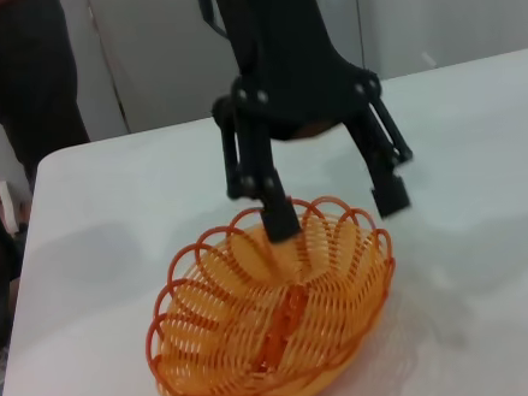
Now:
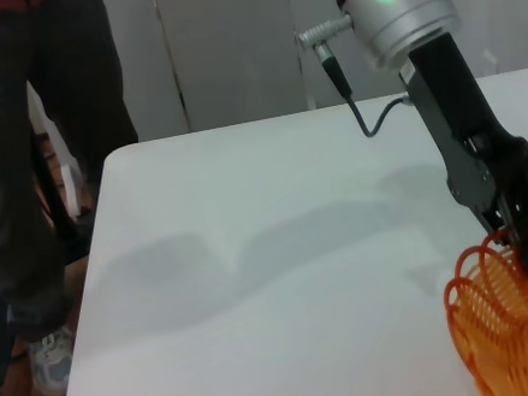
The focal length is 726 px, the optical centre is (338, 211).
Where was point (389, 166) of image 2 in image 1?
[330, 159]
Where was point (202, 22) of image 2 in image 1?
[141, 31]
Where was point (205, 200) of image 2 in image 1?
[143, 199]
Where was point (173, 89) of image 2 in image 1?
[114, 101]
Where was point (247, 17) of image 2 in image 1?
[187, 26]
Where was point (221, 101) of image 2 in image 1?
[164, 112]
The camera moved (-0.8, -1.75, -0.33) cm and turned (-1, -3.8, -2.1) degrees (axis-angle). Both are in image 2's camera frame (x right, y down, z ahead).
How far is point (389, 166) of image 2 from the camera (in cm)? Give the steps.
Match in image 1: (330, 159)
Lens distortion: small
Without the rotation = (330, 159) rotated by (1, 3.8, 2.1) degrees = (380, 147)
Disparity in y = 147 - 166 = -19 px
Pixels from centre = 147 - 211 = -64 px
Depth = (focal length * move down - pixels from centre * move ahead) / disparity = (726 * (-1.75) - (-64) * (-0.33)) / (-19) = (-1270.5 - 21.12) / (-19) = -1291.62 / (-19) = 68.0 cm
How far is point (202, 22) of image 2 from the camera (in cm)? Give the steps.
Match in image 1: (141, 31)
Lens distortion: small
Without the rotation = (141, 31) rotated by (1, 3.8, 2.1) degrees = (198, 14)
Disparity in y = 14 - 22 = -8 px, too small to triangulate
Depth by eye: about 185.9 cm
